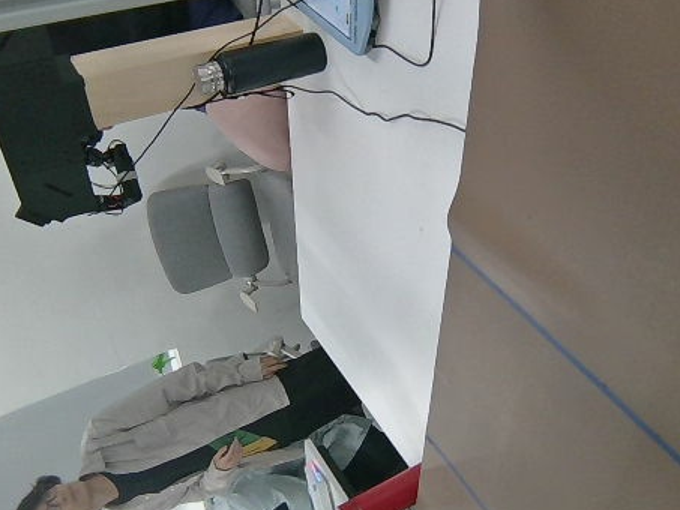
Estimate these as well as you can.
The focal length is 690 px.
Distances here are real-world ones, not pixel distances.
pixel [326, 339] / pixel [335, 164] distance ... 0.6 m
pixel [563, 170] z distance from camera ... 0.6 m
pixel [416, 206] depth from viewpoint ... 1.1 m
